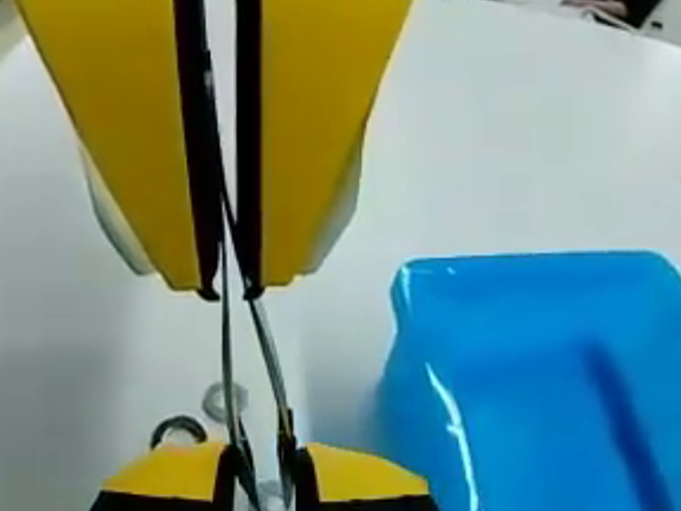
Estimate the depth separation of the spot at pixel (x=481, y=228) relative to the tweezers at pixel (x=249, y=400).
Options: 50mm | 88mm
88mm
Please verify whether the lens is less than 95mm from the spot at pixel (x=483, y=391).
Options: Yes | No
No
Compared with the spot at pixel (x=405, y=154), is the spot at pixel (x=649, y=282) closer to the camera?
Options: No | Yes
Yes
If you stretched a string from the spot at pixel (x=670, y=36) straight to the tweezers at pixel (x=249, y=400), how long would it be?
Options: 3476mm | 2199mm
3476mm
What's the z-distance of the spot at pixel (x=594, y=95) from the camera?
Options: 432mm | 780mm | 240mm | 1408mm
432mm
Measure how much further back the spot at pixel (x=670, y=36) is relative to the spot at pixel (x=414, y=495).
Options: 1381mm | 2386mm | 800mm | 463mm
2386mm
How far is the spot at pixel (x=414, y=495) away from the spot at pixel (x=483, y=391)?
Options: 103mm | 60mm
103mm
